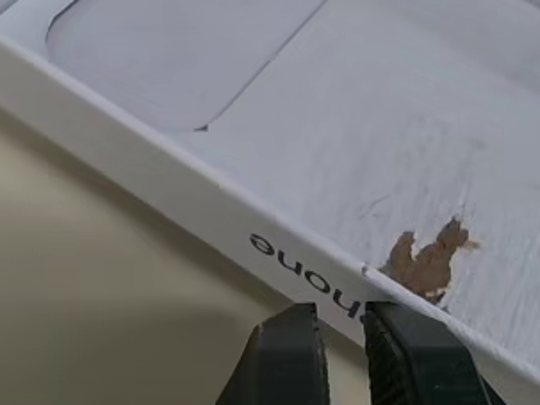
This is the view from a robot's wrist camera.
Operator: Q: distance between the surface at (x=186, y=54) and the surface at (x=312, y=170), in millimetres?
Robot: About 37 millimetres
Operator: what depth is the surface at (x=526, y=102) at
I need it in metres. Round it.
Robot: About 0.16 metres
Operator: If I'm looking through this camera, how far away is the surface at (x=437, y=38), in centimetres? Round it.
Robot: About 16 centimetres
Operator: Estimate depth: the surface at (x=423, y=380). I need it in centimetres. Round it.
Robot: About 7 centimetres
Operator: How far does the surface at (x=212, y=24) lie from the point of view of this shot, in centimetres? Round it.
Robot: About 16 centimetres
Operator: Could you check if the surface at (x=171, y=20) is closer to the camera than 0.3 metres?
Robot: Yes
